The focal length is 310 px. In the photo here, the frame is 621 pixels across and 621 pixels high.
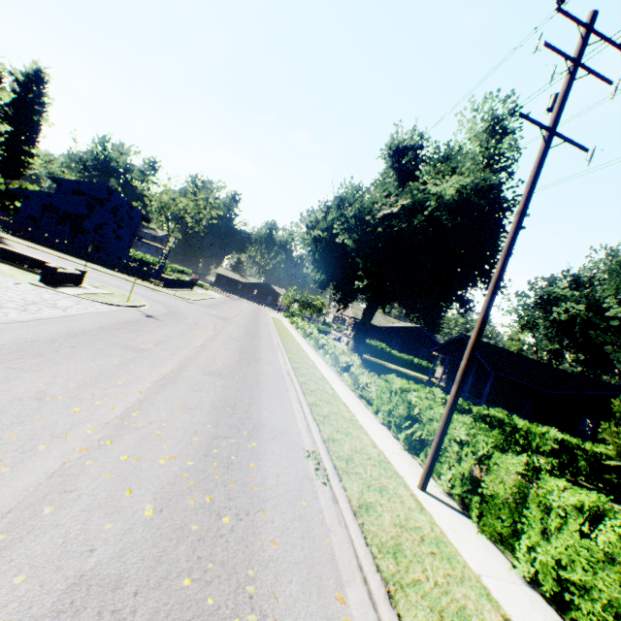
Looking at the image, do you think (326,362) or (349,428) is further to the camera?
(326,362)

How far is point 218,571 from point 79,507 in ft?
6.04

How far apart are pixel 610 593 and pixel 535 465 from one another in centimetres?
1219

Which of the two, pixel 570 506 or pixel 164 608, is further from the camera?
pixel 570 506

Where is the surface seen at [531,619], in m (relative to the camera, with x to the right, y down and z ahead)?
(3.16, 4.42, 4.44)

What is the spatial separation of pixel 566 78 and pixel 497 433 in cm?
867

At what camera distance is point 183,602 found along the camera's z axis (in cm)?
311

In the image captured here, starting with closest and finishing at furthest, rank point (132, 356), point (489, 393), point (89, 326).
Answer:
point (132, 356), point (89, 326), point (489, 393)

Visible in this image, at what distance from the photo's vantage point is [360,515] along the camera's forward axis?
214 inches

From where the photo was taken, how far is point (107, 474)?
438 centimetres

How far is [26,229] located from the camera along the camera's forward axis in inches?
1315

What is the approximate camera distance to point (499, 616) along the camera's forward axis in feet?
14.0

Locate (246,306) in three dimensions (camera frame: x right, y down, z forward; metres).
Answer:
(-11.55, -0.79, 56.44)

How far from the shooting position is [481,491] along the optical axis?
22.2ft

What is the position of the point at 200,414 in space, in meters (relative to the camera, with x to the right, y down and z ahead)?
(-2.58, 2.44, 7.27)

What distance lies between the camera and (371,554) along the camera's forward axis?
4574 millimetres

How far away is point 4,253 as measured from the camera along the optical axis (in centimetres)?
1669

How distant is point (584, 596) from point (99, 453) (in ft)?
24.5

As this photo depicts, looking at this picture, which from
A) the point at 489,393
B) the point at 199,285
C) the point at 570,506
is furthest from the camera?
the point at 199,285

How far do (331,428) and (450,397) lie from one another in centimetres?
359

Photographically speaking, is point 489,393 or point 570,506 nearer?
point 570,506

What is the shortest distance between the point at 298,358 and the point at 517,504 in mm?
14187

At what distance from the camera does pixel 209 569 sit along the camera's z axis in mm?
3557
